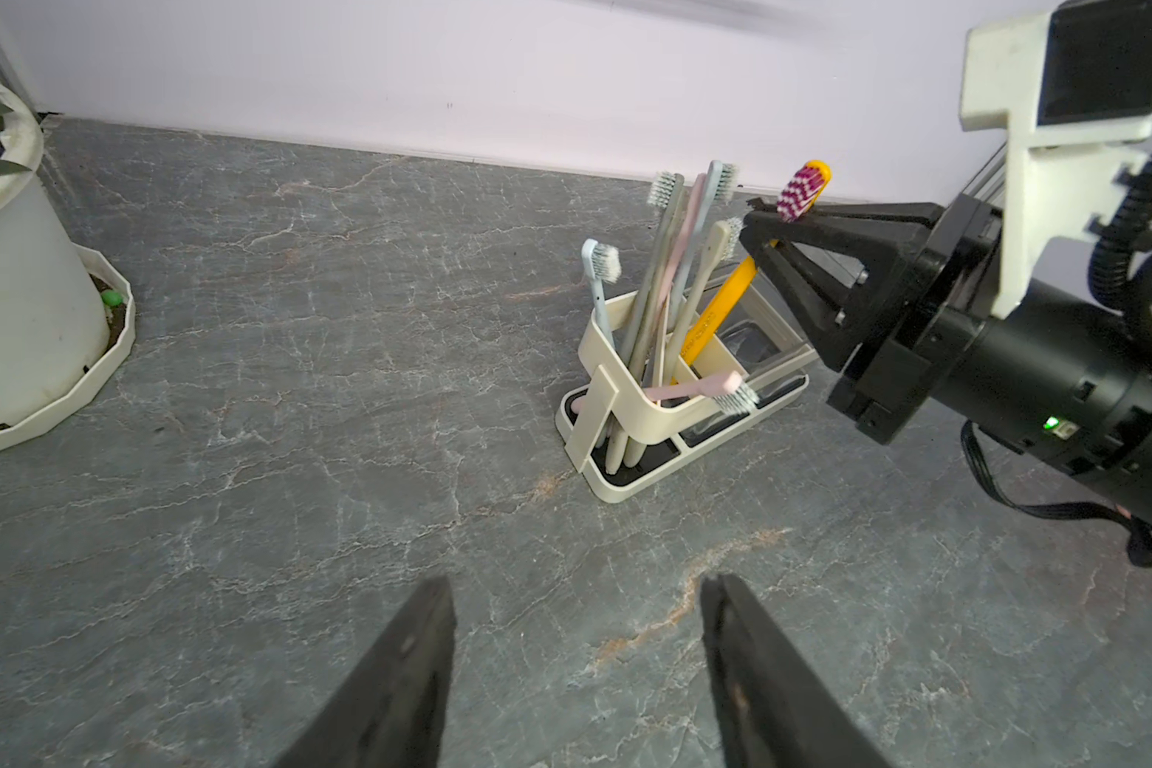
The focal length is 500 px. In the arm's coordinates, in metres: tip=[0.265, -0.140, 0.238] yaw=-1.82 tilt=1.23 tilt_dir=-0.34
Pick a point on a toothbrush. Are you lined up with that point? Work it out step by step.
Toothbrush: at (600, 255)
Spot straight below the gripper: (465, 743)
Gap right in the image ≈ 0.027 m
Gap up in the image ≈ 0.161 m
Image right, in the arm's axes = (cos(yaw), sin(yaw)) = (cos(-1.82), sin(-1.82)) = (-0.247, -0.969)
Image up, in the arm's axes = (-sin(yaw), cos(yaw)) = (0.969, -0.247)
Move = gap right · image right + gap up · image up = 0.027 · (-0.247, -0.969) + 0.161 · (0.969, -0.247) = (0.149, -0.066) m
New position = tip + move = (0.265, -0.140) + (0.149, -0.066) = (0.414, -0.206) m
Length of the move = √(0.149² + (-0.066)²) = 0.163 m
Lined up (within 0.02 m)? 0.163 ≥ 0.02, so no
